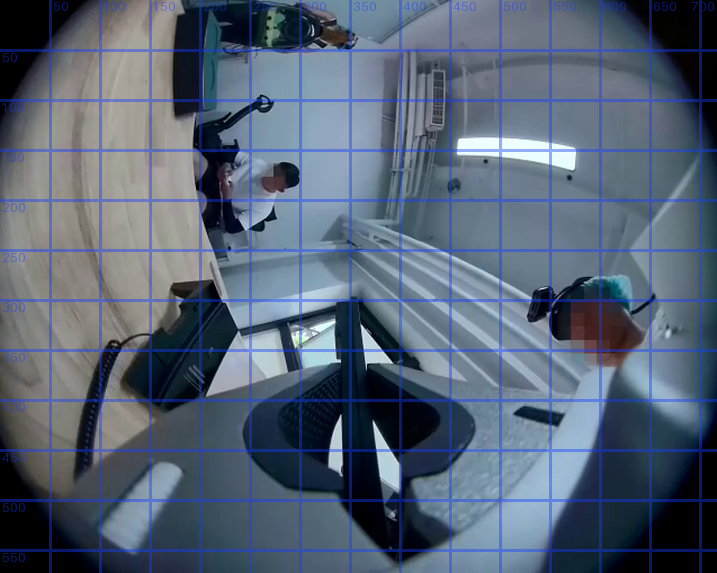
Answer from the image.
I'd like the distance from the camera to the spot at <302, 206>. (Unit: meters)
Looks like 2.09 metres.
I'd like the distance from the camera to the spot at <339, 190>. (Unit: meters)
The spot at <339, 190> sits about 2.21 metres away.
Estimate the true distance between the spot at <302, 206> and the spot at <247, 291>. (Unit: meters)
Just about 1.31 metres.
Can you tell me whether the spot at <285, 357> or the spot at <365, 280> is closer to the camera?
the spot at <285, 357>
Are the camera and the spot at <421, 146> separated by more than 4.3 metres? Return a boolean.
False
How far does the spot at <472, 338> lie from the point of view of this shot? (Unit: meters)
It's roughly 1.03 metres from the lens.
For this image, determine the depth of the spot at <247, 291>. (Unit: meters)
The camera is 1.50 metres from the spot at <247, 291>.
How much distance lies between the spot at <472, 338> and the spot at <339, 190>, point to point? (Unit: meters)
My estimate is 2.34 metres.
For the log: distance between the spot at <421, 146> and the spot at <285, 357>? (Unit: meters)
About 3.00 metres apart.
